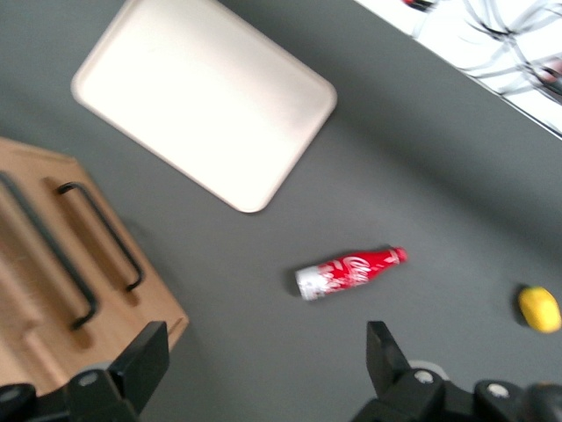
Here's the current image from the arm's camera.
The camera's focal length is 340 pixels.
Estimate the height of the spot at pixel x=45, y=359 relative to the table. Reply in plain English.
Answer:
Its height is 33.2 centimetres.
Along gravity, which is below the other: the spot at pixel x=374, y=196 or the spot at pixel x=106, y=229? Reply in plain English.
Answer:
It's the spot at pixel x=374, y=196.
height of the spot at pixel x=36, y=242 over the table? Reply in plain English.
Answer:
It's 27.0 centimetres up.
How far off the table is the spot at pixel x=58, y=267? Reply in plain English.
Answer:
It's 26.9 centimetres up.
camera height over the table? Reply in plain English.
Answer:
It's 59.9 centimetres up.
